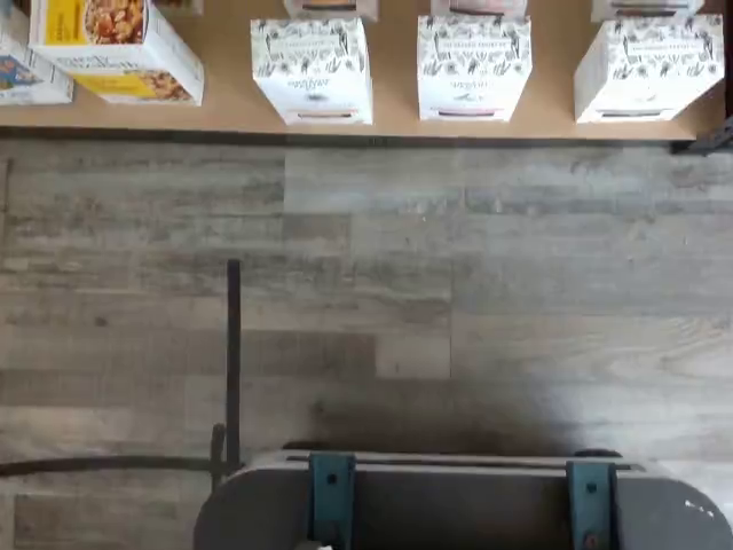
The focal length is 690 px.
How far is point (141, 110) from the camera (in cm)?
95.7
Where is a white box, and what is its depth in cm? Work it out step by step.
Pixel: (474, 60)
Edge pixels: (417, 68), (530, 68)
Size in pixels = 530 − 417 = 113 px
True size ≈ 12.1 cm
Distance = focal length × true size ÷ size in pixels = 690 × 12.1 ÷ 113 = 73.9 cm
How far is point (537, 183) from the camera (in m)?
0.99
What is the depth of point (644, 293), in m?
0.96
